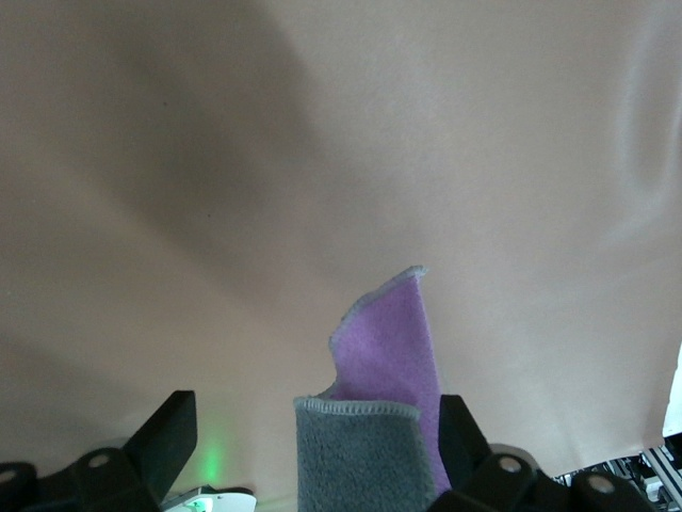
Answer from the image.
> Would you say point [139, 153] sits under 0.2 m away from the camera? Answer yes or no.
no
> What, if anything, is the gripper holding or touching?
A grey and purple cloth
> Which lies at the greater depth: point [418, 136] or point [367, 230]?
It would be point [367, 230].
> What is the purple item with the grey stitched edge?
It is a piece of soft fabric that resembles a cloth or towel.
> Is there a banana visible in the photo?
No, there is no banana visible in the photo.
> Point [46, 453] or the towel seen at [368, 437]: which one is nearer the camera?
Looks like the towel seen at [368, 437].
